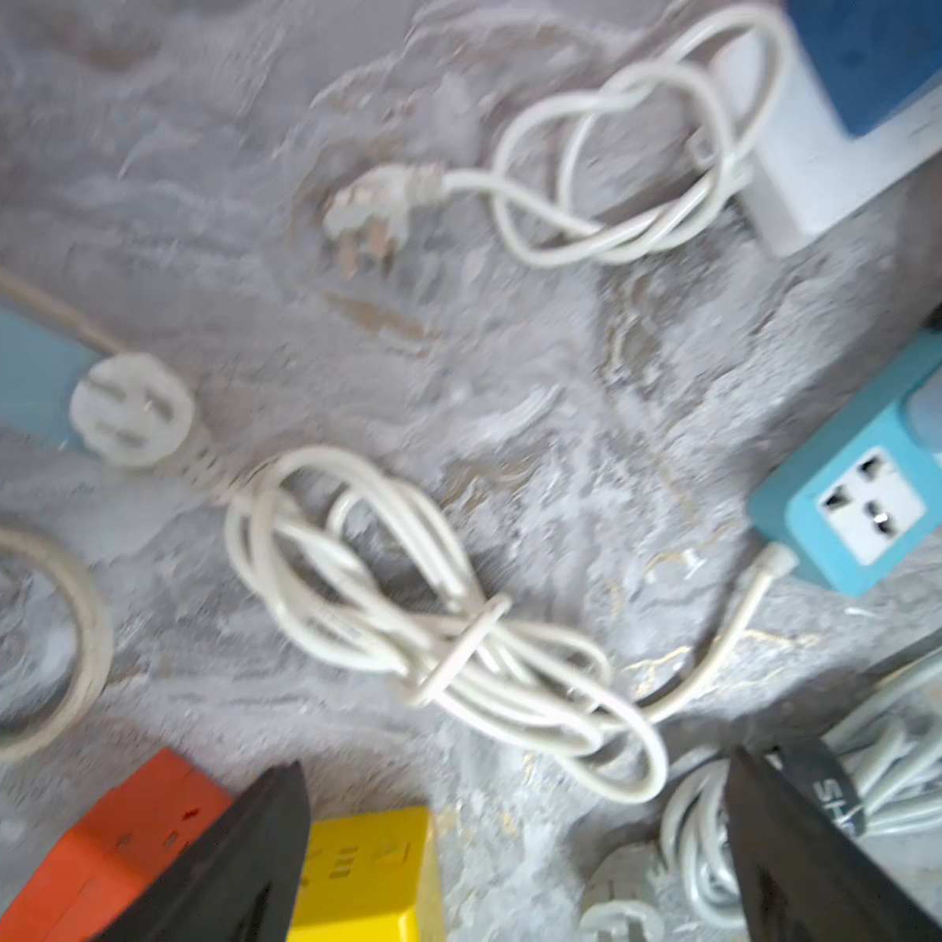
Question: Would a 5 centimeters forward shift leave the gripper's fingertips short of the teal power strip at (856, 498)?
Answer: Yes

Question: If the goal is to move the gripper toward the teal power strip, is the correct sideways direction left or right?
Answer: Right

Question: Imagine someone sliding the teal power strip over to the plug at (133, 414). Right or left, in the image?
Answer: Left

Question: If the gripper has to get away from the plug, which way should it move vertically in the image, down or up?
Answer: Down

